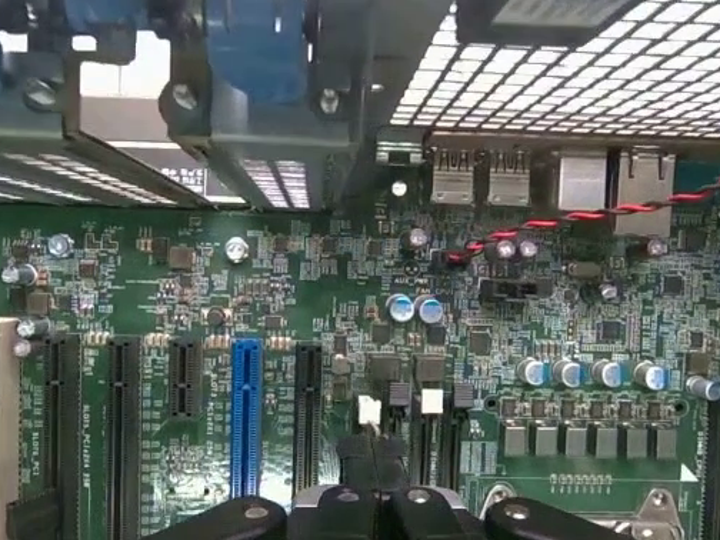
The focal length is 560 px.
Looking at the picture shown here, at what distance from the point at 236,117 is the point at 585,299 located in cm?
15.3

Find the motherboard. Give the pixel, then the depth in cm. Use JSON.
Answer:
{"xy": [306, 300], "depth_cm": 19.1}

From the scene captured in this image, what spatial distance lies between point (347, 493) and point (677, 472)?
0.490ft

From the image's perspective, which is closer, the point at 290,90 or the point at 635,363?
the point at 290,90

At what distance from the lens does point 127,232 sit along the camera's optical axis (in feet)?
0.611

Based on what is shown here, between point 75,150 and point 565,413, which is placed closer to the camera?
point 75,150

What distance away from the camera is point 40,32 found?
7.3 cm

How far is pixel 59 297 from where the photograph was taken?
18.5 cm

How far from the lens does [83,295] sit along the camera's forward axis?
185mm

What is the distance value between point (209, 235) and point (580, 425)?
0.467 ft

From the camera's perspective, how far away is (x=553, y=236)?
0.647 ft

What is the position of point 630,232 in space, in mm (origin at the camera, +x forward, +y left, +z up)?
(169, -80, 11)

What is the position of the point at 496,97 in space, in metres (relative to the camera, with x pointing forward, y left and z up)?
(0.127, -0.030, 0.038)

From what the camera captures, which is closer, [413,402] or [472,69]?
[472,69]

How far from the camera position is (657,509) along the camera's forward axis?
199mm

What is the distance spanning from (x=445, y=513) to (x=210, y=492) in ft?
0.378

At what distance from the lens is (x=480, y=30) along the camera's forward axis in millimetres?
64

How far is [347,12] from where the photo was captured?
70mm
